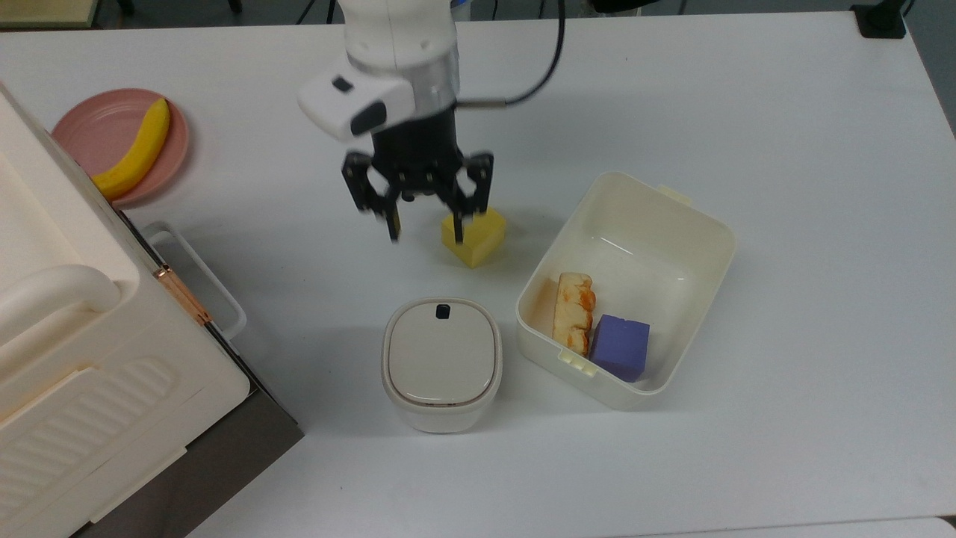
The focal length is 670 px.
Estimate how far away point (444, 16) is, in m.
0.495
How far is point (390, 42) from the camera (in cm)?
48.3
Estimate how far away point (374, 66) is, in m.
0.497
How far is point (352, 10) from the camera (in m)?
0.471
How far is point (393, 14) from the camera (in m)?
0.465
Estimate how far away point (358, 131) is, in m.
0.508
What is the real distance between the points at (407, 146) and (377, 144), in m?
0.031
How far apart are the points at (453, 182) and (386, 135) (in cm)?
10.4
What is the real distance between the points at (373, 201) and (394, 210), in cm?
2.6
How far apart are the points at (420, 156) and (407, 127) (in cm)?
3.2
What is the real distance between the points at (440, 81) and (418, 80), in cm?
2.1
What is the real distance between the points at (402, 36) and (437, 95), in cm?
5.8
